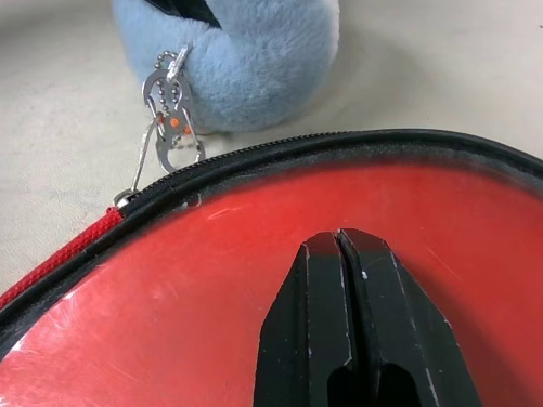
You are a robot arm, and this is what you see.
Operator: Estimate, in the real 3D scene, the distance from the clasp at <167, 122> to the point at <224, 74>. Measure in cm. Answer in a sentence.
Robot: The clasp at <167, 122> and the point at <224, 74> are 2.5 cm apart.
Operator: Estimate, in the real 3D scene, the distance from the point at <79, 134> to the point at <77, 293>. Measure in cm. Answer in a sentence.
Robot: The point at <79, 134> and the point at <77, 293> are 7.9 cm apart.
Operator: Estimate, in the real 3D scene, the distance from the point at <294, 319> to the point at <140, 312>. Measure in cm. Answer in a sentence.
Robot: The point at <294, 319> and the point at <140, 312> are 5.1 cm apart.
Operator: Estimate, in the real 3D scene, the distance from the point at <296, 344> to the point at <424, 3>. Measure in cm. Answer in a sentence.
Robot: The point at <296, 344> and the point at <424, 3> are 17.4 cm apart.
